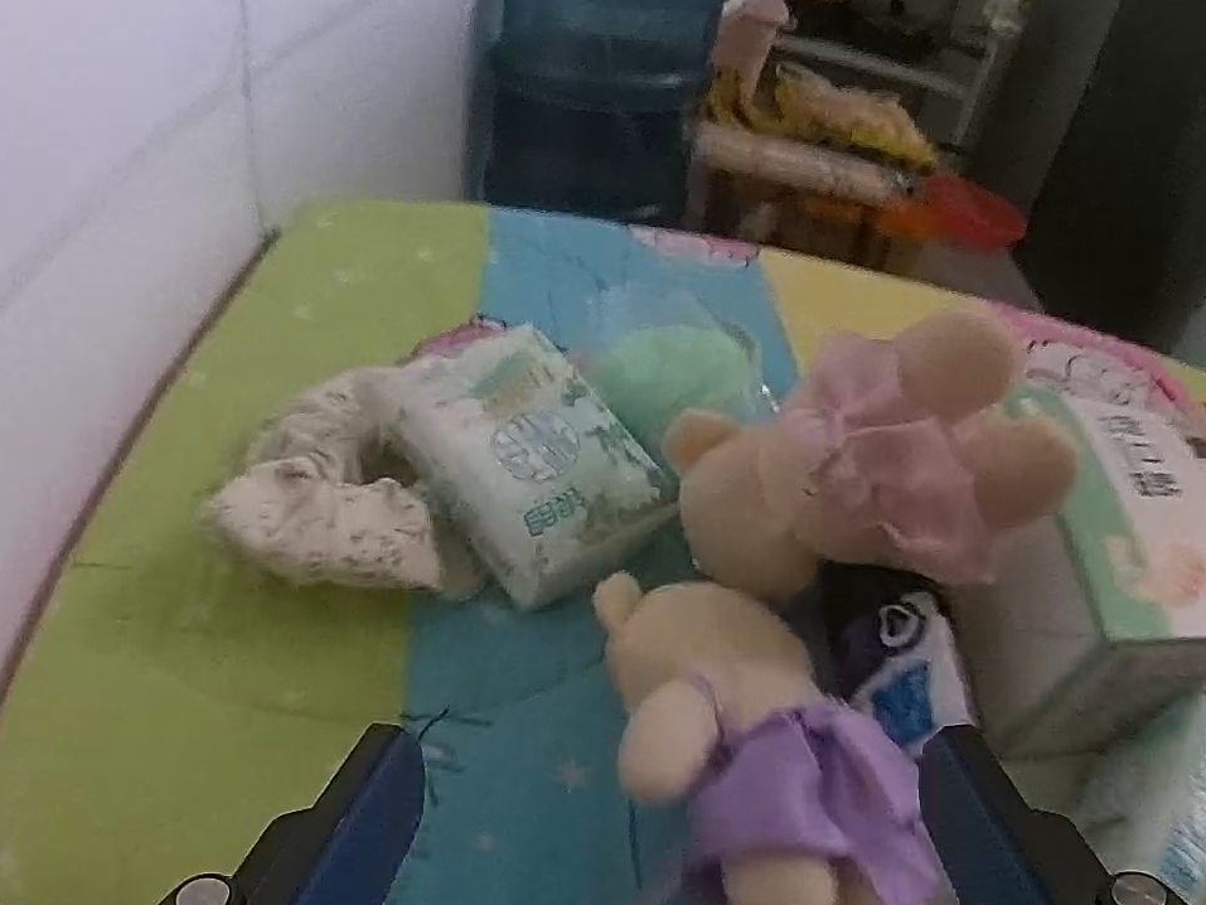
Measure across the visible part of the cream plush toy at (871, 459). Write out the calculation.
Actual size ≈ 5.7 cm
Edge pixels: (845, 333), (893, 566)
Apparent size = √((893 - 845)² + (566 - 333)²) = 238 px
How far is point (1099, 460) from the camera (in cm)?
19.9
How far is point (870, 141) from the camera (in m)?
1.25
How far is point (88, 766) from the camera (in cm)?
15.7
